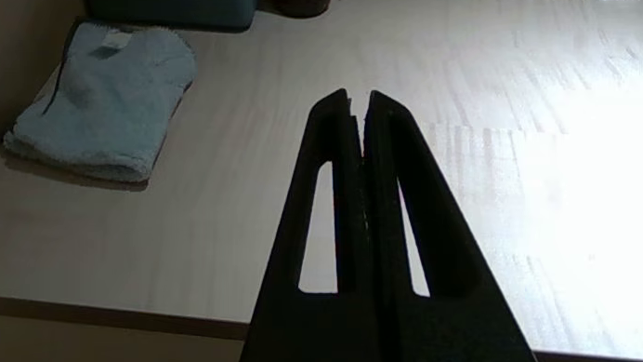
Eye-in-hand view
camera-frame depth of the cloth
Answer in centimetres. ~45.5 cm.
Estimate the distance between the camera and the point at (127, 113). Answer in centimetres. ~44.9 cm.
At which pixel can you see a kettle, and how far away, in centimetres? Kettle not visible.
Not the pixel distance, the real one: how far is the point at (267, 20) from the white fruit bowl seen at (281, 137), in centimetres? White fruit bowl not visible.
